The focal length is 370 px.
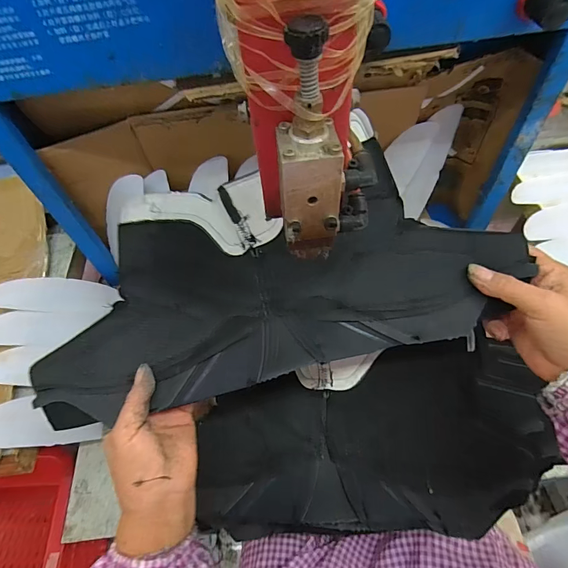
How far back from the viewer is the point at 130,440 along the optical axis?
292 millimetres

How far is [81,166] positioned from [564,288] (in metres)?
0.557

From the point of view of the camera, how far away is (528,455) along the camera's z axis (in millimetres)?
402

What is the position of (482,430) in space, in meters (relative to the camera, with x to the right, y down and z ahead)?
(0.214, 0.158, 0.396)

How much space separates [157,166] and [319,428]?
1.388ft

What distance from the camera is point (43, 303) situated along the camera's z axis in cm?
54.8

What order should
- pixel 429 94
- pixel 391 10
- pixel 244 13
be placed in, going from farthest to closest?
1. pixel 429 94
2. pixel 391 10
3. pixel 244 13

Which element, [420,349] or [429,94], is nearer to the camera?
[420,349]

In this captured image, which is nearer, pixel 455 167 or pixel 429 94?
pixel 429 94

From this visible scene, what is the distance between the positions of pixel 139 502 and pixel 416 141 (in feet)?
1.837

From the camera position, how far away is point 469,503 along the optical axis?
0.385 metres

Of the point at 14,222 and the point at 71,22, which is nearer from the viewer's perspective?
the point at 71,22

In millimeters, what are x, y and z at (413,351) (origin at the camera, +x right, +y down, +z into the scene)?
(139, 72, 394)

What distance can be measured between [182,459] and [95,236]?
0.378 meters

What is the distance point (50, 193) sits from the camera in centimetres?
47.7

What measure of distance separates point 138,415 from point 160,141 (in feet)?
1.222

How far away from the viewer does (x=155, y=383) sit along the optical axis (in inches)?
12.78

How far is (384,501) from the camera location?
0.366m

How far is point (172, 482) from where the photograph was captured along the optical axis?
0.300 metres

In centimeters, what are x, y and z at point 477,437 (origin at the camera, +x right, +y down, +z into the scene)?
(20.7, 16.4, 39.5)

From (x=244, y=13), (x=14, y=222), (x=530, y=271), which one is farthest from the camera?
(x=14, y=222)

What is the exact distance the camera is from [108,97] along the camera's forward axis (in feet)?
1.523

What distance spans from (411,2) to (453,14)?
0.047 m
